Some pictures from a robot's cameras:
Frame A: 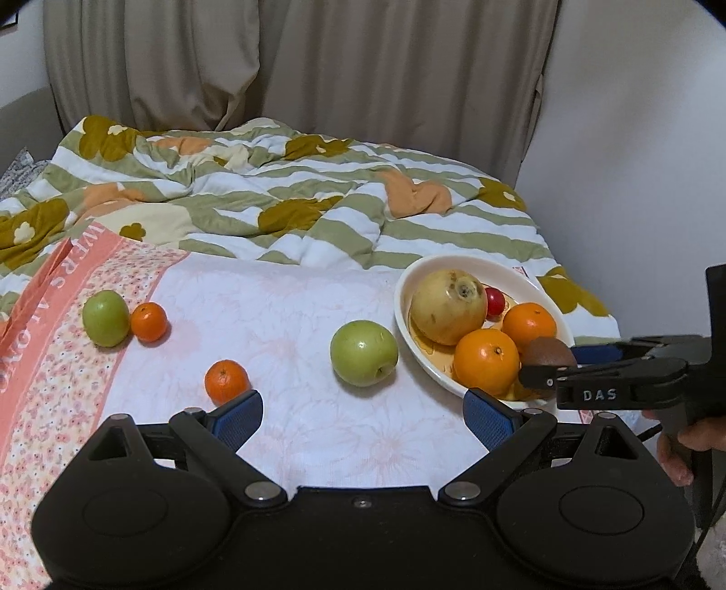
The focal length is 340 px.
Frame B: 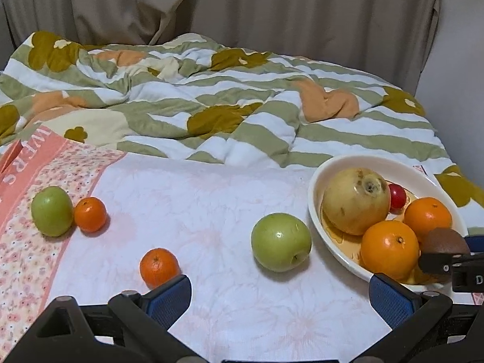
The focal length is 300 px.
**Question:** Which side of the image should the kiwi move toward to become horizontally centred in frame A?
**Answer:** left

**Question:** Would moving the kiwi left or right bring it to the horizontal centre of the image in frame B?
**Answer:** left

